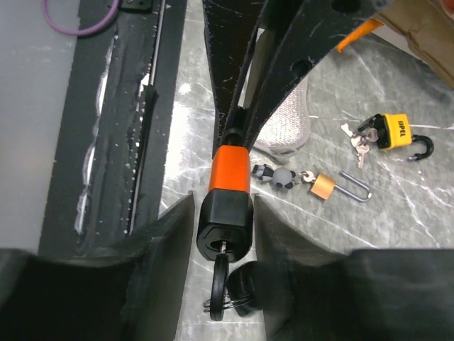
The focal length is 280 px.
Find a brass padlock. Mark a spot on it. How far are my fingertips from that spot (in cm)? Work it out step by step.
Where the fingertips would meet: pixel (222, 203), depth ≈ 14.9 cm
Brass padlock: pixel (323, 186), depth ≈ 37.6 cm
Ahead = object depth - fingertip depth = 37.6 - 14.9 = 22.7 cm
Right of the fingertips ≈ 12.9 cm
Down from the fingertips ≈ 0.5 cm
Distance = √(ahead² + right² + down²) = √(22.7² + 12.9² + 0.5²) = 26.1 cm
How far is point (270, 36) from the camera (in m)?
0.106
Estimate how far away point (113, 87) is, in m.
0.411
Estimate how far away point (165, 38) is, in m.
0.433
